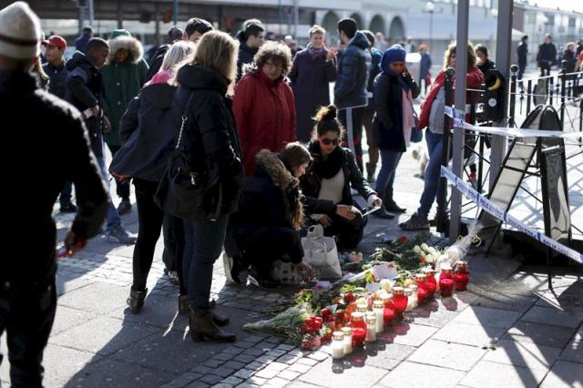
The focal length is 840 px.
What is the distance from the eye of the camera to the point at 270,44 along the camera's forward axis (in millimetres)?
6445

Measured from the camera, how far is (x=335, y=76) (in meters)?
10.0

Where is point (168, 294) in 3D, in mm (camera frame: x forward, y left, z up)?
(5969, 878, -716)

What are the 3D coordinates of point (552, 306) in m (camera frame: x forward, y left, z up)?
(5.61, -1.74, -0.75)

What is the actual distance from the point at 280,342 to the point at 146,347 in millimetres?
781

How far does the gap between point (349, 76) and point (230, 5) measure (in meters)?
43.9

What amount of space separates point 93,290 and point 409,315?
7.57 feet

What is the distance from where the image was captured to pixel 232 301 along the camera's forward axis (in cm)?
581

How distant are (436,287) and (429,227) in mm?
2203

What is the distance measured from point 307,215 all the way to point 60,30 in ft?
120

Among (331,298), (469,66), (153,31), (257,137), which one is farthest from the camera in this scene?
(153,31)

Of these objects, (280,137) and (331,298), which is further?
(280,137)

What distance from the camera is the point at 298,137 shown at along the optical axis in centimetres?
992

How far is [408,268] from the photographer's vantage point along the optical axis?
6.44 metres

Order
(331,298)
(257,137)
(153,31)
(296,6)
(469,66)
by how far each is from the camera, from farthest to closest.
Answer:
1. (296,6)
2. (153,31)
3. (469,66)
4. (257,137)
5. (331,298)

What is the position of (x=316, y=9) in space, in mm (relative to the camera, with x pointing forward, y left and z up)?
(63938, -1909, 14057)

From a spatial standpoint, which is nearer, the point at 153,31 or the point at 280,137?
the point at 280,137

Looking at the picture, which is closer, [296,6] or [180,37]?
[180,37]

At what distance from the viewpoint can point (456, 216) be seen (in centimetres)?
712

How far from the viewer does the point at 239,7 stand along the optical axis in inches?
2093

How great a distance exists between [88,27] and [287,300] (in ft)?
33.1

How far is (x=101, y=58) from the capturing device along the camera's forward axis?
805 centimetres

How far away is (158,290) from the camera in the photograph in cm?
609
